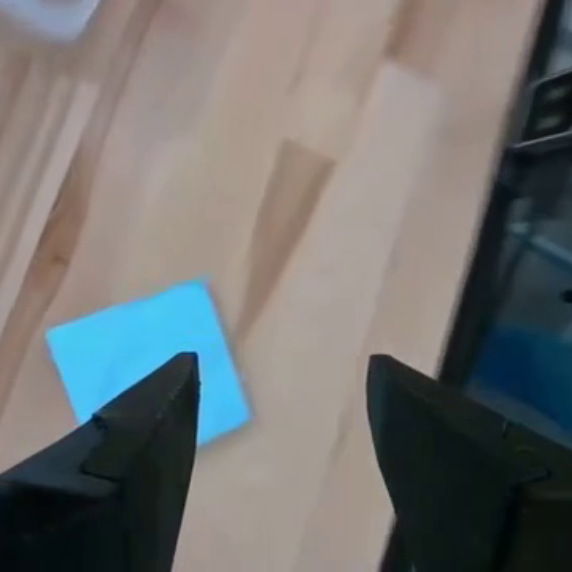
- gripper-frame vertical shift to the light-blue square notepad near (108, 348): Down 5 cm.
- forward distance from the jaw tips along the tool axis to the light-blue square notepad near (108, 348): 12 cm.
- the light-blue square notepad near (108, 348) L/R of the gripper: Left.
